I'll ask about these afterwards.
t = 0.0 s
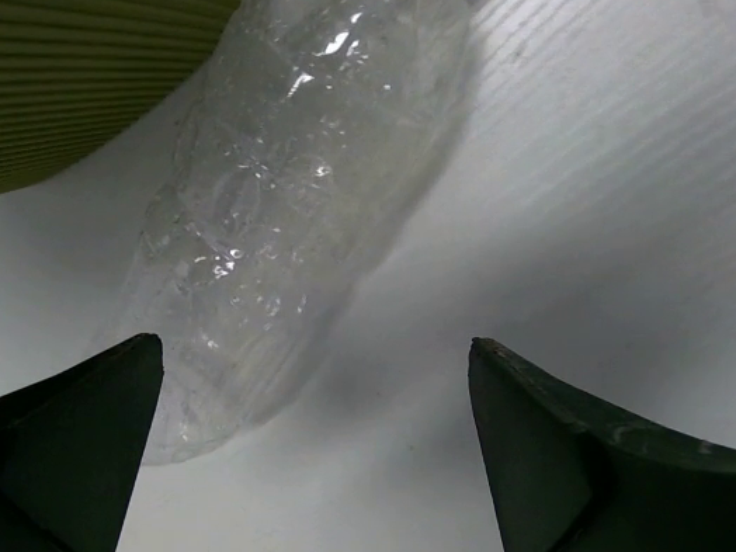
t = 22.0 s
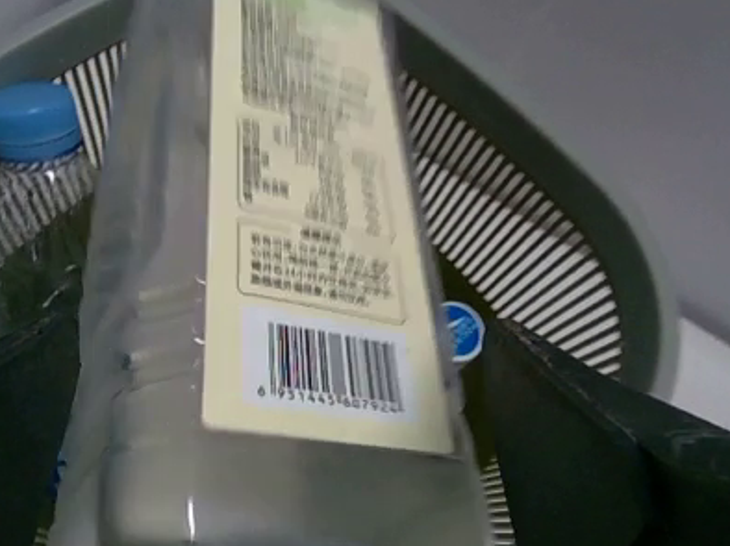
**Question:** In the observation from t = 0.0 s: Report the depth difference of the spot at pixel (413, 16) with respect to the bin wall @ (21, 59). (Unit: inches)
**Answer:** 1.7 in

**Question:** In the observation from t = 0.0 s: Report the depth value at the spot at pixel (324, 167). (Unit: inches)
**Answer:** 7.6 in

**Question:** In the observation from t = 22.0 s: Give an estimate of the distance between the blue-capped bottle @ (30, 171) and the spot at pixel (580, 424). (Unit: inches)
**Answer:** 8.8 in

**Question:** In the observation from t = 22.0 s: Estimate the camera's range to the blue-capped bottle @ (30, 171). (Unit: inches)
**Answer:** 10.0 in

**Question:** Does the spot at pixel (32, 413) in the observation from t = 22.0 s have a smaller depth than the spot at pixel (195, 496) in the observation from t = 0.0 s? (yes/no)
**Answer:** yes

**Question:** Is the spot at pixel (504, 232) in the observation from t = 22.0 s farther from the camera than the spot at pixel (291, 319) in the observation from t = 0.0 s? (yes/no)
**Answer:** yes

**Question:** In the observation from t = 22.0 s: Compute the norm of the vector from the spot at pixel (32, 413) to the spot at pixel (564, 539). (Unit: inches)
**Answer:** 3.5 in

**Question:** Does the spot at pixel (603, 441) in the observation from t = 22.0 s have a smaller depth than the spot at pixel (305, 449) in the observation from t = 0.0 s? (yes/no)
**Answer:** yes

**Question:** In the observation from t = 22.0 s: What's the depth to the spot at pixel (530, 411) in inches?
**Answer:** 4.7 in

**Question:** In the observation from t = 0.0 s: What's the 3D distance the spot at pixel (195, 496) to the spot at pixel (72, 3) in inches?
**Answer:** 8.6 in

